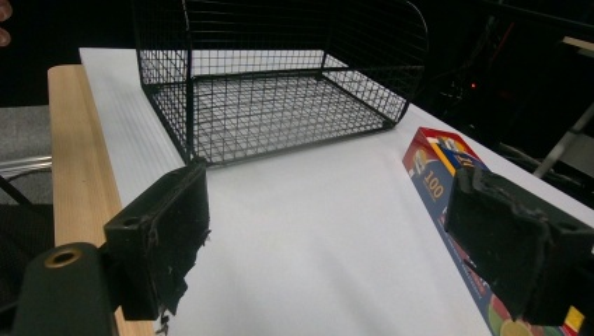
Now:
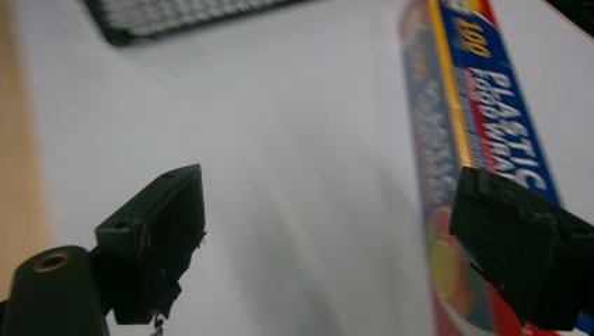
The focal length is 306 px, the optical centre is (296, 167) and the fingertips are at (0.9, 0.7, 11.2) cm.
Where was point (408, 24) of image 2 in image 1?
[413, 159]
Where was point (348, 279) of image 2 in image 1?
out of view
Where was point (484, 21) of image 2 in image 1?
[471, 157]
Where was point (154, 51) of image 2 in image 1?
[226, 175]
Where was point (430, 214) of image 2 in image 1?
[487, 301]
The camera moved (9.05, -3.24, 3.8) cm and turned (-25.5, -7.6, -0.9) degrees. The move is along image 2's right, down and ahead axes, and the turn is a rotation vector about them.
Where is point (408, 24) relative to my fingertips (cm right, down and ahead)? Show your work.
In image 1: (413, 159)
Lens distortion: small
Corrected for the turn = (413, 159) rotated by (25.5, 7.6, 0.9) degrees = (483, 8)
Disparity in x = 483 − 408 = 75 px
Pixels from centre = 483 − 296 = 187 px
Depth = (focal length × move right − pixels from centre × move ahead) / disparity = (306 × 9.05 − 187 × 3.8) / 75 = (2769.3 − 710.6) / 75 = 2058.7 / 75 = 27.4 cm
Right of the camera ≈ 10.2 cm
Down from the camera ≈ -13.0 cm
Offset = (right, down, depth) − fingertips = (10.2, -13.0, 27.4) − (0.9, 0.7, 11.2) = (9.3, -13.7, 16.2) cm
Between the fingers? no
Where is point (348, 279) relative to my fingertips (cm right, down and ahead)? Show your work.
In image 1: out of view, so can't triangulate
Depth ≈ 18.5 cm
Right of the camera = (x − centre x) × depth / focal length = (348 − 296) × 18.5 / 306 = 3.1 cm
Down from the camera = (y − centre y) × depth / focal length = (279 − 167) × 18.5 / 306 = 6.8 cm
Offset = (right, down, depth) − fingertips = (3.1, 6.8, 18.5) − (0.9, 0.7, 11.2) = (2.2, 6.1, 7.3) cm
Between the fingers? no
